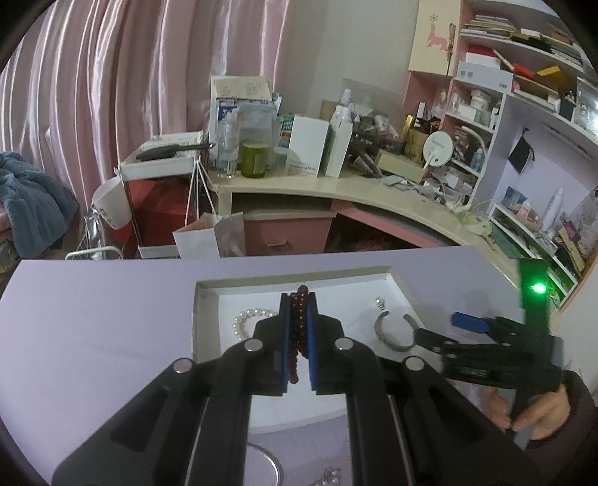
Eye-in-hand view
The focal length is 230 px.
lens-to-cuff seen at (389, 337) distance (cm) = 27.4
range to the curved cream desk seen at (336, 187) (cm) = 70.6
viewer distance to the paper bag (cm) = 53.6
